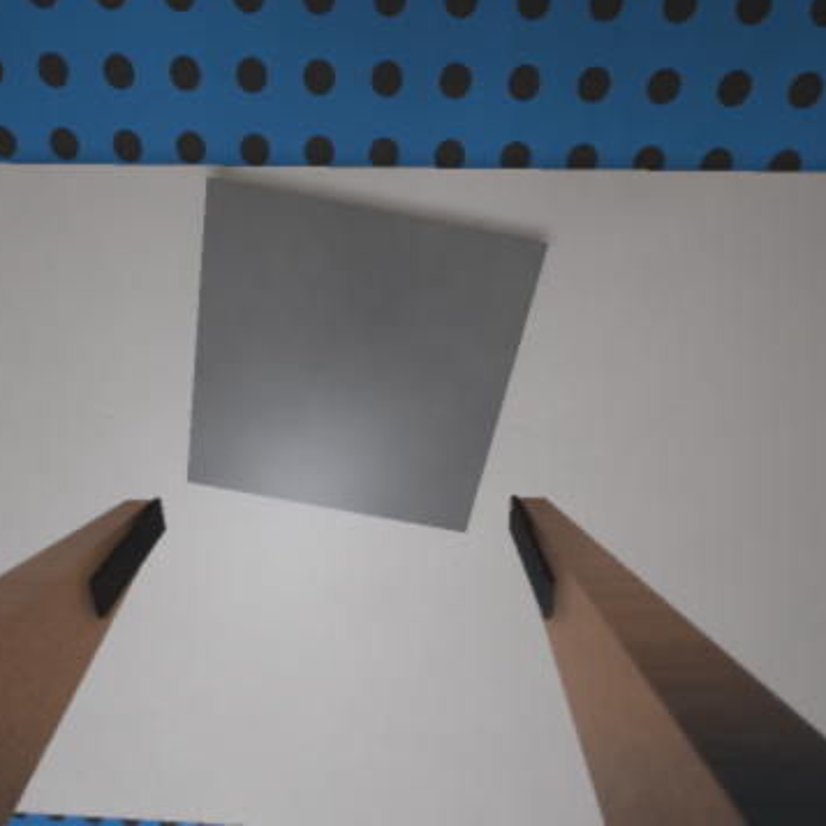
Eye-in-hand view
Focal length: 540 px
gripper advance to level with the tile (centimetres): 9.2
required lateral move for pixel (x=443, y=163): right
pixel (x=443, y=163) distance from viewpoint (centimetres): 16.8
